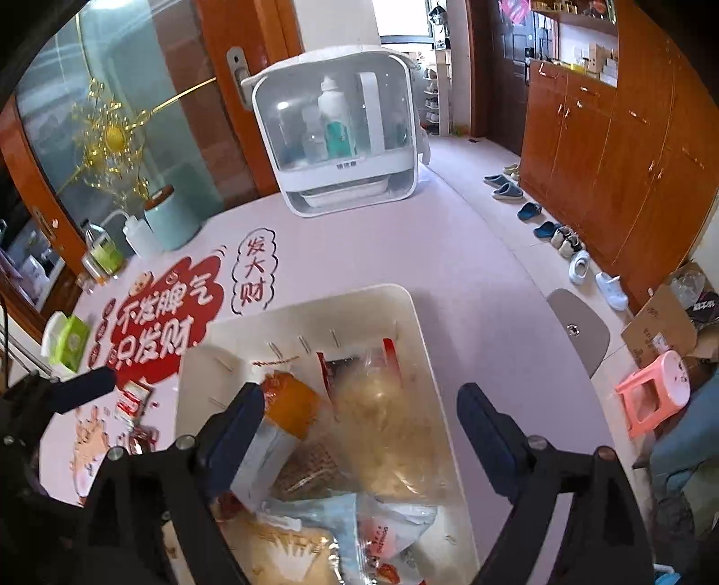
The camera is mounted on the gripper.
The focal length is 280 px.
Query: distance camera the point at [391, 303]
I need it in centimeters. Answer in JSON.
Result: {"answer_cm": 27.6}
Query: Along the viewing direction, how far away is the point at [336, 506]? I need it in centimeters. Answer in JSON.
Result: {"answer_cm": 16.8}
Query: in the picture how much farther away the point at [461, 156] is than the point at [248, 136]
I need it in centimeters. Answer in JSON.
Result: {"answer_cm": 165.4}
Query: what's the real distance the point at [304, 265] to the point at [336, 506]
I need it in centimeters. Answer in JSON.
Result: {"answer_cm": 34.3}
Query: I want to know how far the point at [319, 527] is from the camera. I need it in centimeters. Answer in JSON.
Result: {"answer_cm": 16.6}
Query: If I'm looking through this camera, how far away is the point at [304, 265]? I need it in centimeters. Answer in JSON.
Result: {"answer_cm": 42.4}
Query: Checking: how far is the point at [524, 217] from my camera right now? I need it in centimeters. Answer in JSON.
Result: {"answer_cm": 150.0}
